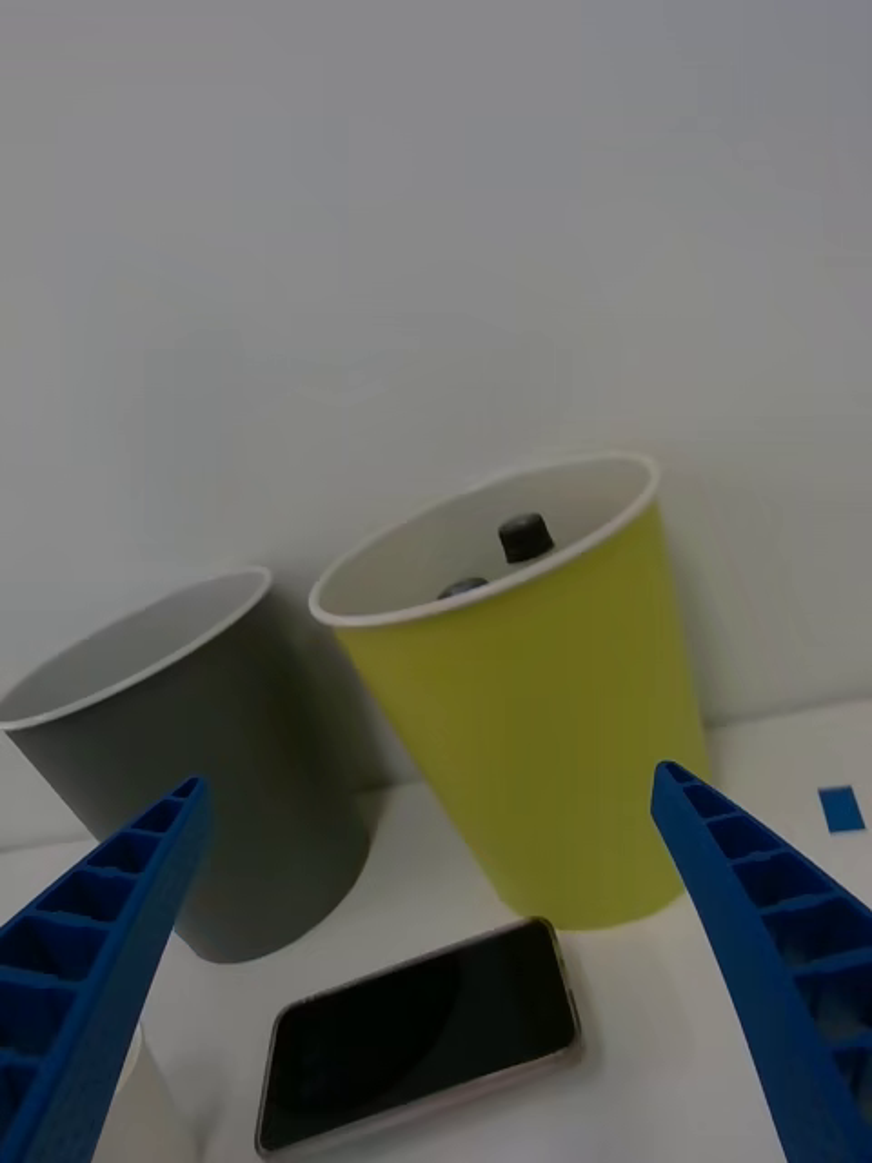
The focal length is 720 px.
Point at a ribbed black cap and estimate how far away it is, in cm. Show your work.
Position in the image: (525, 535)
Opposite edges: (503, 546), (547, 528)
Size in the image = √((547 − 503)² + (546 − 528)²) = 48 px
Real size ≈ 3.0 cm
Depth = focal length × real size ÷ size in the image = 720 × 3.0 ÷ 48 = 45.0 cm
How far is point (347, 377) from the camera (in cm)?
48.7
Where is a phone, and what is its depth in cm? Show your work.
Position in the image: (476, 1014)
Opposite edges: (262, 1094), (567, 982)
Size in the image = √((567 − 262)² + (1094 − 982)²) = 325 px
Real size ≈ 16.1 cm
Depth = focal length × real size ÷ size in the image = 720 × 16.1 ÷ 325 = 35.7 cm
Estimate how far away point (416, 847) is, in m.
0.538
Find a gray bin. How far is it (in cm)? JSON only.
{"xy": [217, 680], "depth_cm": 43.4}
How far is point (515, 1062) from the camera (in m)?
0.314
